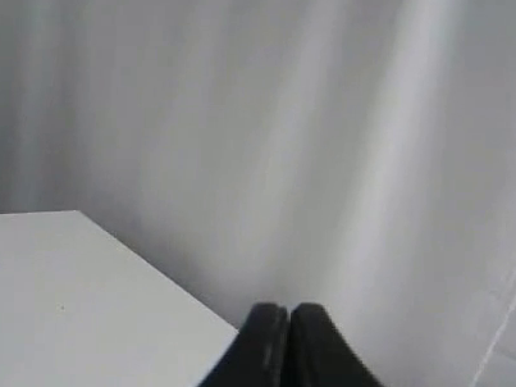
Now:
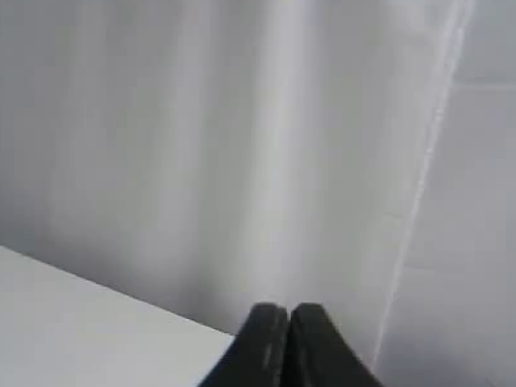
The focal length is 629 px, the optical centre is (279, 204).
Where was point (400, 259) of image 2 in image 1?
[493, 342]
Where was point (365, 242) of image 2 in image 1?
[457, 315]
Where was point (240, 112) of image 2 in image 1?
[344, 150]
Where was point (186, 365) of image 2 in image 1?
out of view
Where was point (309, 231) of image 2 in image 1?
[397, 288]
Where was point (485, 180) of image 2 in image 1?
out of view
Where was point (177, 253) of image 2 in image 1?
[254, 278]
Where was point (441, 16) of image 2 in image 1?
out of view
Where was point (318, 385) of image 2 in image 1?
on the gripper
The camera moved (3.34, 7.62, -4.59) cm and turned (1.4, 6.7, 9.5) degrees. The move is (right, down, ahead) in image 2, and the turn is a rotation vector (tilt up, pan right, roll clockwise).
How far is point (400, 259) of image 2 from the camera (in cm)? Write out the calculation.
Same point in image 1: (493, 342)
Lens distortion: small
Corrected for the turn = (493, 342) rotated by (-1.4, -6.7, -9.5) degrees = (435, 323)
Shift in y = 323 - 259 = 64 px
Pixels from centre = 323 - 204 = 119 px
Depth = (focal length × move down - pixels from centre × move ahead) / shift = (629 × 7.62 - 119 × (-4.59)) / 64 = (4792.98 - (-546.21)) / 64 = 5339.19 / 64 = 83.4 cm
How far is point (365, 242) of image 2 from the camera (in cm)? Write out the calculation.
Same point in image 1: (457, 315)
Lens distortion: small
Corrected for the turn = (457, 315) rotated by (-1.4, -6.7, -9.5) degrees = (397, 303)
Shift in y = 303 - 242 = 61 px
Pixels from centre = 303 - 204 = 99 px
Depth = (focal length × move down - pixels from centre × move ahead) / shift = (629 × 7.62 - 99 × (-4.59)) / 61 = (4792.98 - (-454.41)) / 61 = 5247.39 / 61 = 86.0 cm
